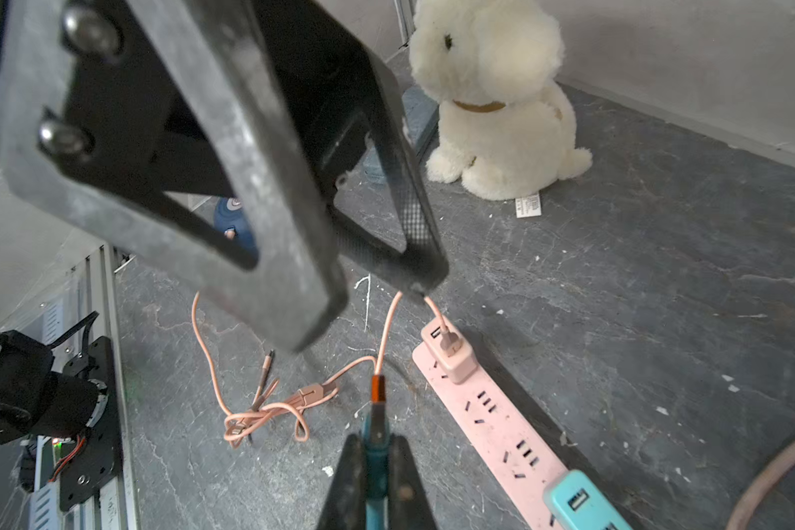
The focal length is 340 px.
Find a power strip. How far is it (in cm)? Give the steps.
Pixel: (524, 465)
Edges: (485, 461), (532, 428)
Size in pixels = sqrt((532 - 485)^2 + (461 - 428)^2) = 57 px
Actual size: about 4.3 cm
Distance = focal length * actual size / size in pixels = 340 * 4.3 / 57 = 25.6 cm
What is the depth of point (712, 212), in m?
0.319
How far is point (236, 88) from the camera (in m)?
0.053
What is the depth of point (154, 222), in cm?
6.7
